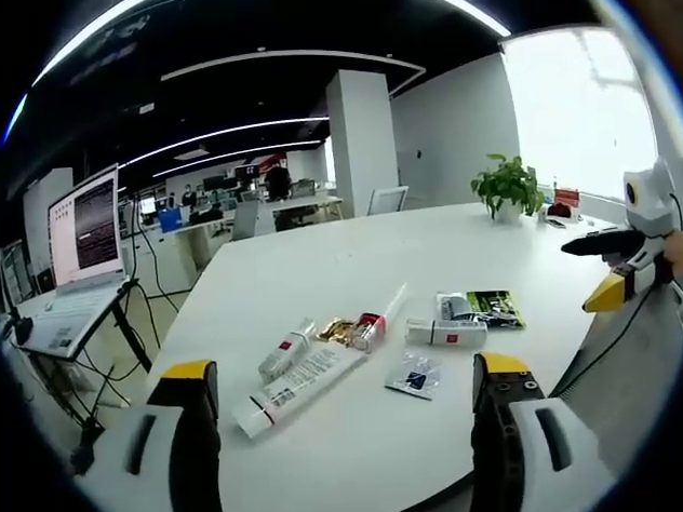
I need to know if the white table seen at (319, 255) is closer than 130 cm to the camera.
yes

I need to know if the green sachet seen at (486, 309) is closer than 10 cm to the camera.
no

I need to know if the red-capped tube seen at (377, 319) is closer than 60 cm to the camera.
yes

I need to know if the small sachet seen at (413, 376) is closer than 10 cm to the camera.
no

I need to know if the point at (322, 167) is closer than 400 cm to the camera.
no

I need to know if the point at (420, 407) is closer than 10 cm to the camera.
no

